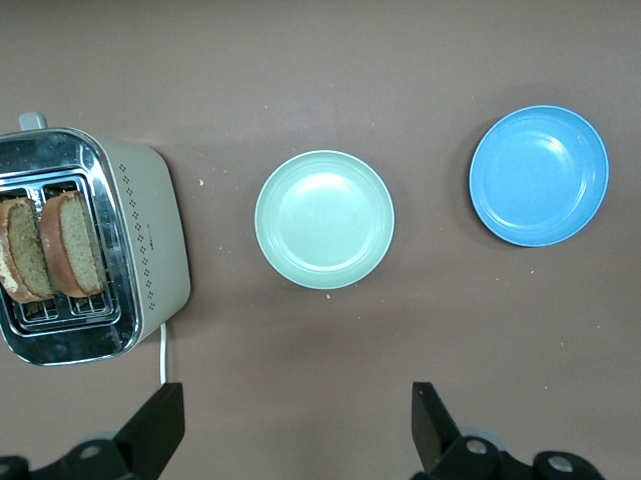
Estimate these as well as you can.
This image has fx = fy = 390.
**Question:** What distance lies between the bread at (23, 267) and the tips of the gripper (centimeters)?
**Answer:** 34.6 centimeters.

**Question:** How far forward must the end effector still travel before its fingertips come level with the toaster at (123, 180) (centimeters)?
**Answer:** 26.5 centimeters.

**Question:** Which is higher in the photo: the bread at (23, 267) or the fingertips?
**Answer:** The bread at (23, 267).

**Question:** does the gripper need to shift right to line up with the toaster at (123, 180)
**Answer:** No.

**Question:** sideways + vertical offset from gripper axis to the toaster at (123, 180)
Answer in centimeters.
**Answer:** 20.7 centimeters left, 10.9 centimeters up.

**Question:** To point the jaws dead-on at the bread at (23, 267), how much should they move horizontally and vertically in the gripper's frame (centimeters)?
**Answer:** 27.7 centimeters left, 2.2 centimeters up.

